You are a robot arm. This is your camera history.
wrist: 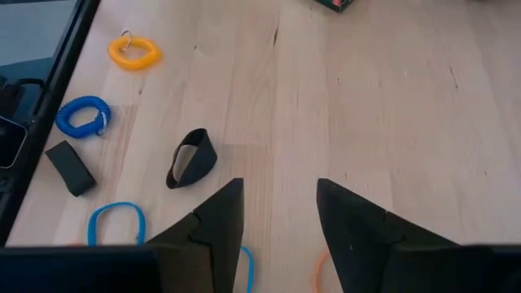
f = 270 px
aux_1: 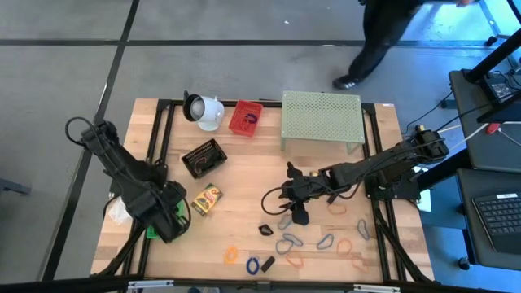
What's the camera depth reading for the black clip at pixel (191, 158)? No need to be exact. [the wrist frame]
Approx. 218 millimetres

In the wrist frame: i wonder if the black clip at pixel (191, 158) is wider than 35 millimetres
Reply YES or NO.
YES

